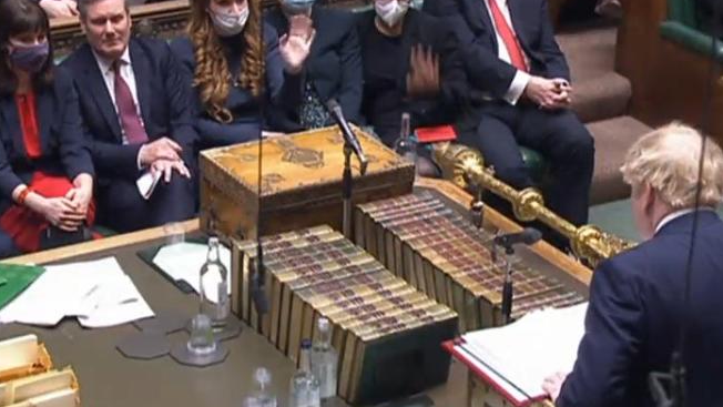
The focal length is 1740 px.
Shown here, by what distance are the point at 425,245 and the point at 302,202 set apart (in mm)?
343

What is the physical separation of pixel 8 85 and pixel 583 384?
2492 mm

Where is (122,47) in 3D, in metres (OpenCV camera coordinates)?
(-0.72, -0.47, 5.27)

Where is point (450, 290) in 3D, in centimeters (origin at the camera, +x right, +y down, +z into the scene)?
(20, 19, 391)

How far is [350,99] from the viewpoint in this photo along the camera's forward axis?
5.72 metres

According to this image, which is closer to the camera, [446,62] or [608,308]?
[608,308]

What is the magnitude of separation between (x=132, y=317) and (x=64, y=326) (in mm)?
156

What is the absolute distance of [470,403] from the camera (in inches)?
140

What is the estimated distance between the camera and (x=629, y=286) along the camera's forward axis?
3.11 meters

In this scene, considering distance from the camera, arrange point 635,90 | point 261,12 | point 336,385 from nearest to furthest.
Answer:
point 336,385
point 261,12
point 635,90

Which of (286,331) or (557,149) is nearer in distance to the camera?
(286,331)

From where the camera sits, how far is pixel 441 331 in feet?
12.0

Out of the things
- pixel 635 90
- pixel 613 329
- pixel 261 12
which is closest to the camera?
pixel 613 329

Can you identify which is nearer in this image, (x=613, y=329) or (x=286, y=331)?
(x=613, y=329)

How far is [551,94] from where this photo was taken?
5.97 m

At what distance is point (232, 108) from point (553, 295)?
6.31ft

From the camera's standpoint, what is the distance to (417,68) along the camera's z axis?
229 inches

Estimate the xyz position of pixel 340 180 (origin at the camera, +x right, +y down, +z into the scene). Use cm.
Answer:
(-5, -6, 425)

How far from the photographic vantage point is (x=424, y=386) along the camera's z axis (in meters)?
3.75

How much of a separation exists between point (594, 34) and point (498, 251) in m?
3.75

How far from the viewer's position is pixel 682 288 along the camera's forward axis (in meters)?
3.13

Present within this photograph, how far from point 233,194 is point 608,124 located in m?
3.10

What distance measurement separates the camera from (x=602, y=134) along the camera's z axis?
273 inches
